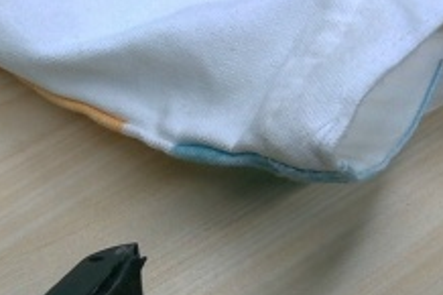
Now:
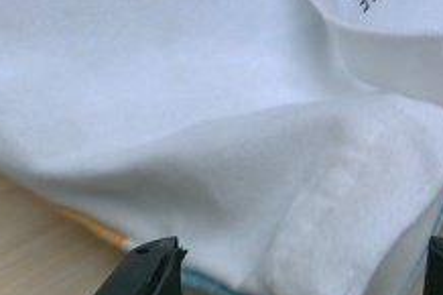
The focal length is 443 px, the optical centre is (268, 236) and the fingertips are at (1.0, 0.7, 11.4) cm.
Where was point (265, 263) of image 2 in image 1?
[258, 117]
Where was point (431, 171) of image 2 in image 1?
[414, 26]
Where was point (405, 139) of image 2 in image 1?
out of view
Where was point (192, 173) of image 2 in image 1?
[186, 46]
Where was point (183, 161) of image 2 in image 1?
[178, 34]
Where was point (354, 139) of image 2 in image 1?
[340, 3]
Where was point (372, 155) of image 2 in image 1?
[358, 15]
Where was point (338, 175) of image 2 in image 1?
[325, 38]
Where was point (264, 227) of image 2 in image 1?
[257, 96]
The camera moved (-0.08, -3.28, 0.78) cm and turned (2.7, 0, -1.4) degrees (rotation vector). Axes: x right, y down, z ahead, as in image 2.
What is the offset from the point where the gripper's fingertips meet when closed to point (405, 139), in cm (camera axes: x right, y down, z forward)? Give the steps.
In image 1: out of view, so can't triangulate
Depth: about 13.1 cm
Right of the camera = (x - centre x) * depth / focal length = (405 - 268) * 13.1 / 443 = 4.1 cm
Down from the camera = (y - centre y) * depth / focal length = (139 - 236) * 13.1 / 443 = -2.9 cm
Offset = (right, down, depth) - fingertips = (4.1, -2.9, 13.1) - (1.0, 0.7, 11.4) = (3.1, -3.6, 1.7) cm
Would closing now pinch that exact spot? no
